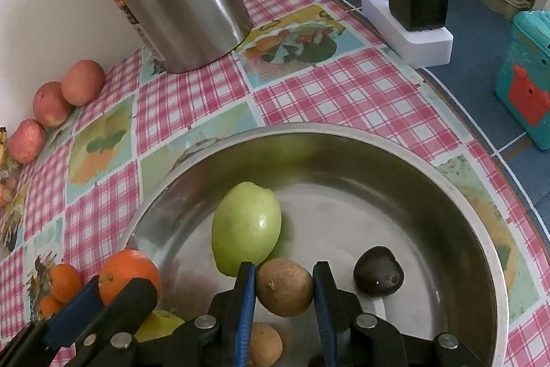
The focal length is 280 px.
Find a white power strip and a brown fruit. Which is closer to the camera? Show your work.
White power strip: pixel (428, 48), depth: about 17.9 cm
Brown fruit: pixel (283, 284), depth: about 10.9 cm
Depths: 10.9 < 17.9
Closer to the camera: brown fruit
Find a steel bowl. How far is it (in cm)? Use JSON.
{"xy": [350, 192], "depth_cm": 16.4}
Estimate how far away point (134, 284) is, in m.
0.119
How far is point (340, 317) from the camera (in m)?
0.082
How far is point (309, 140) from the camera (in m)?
0.160
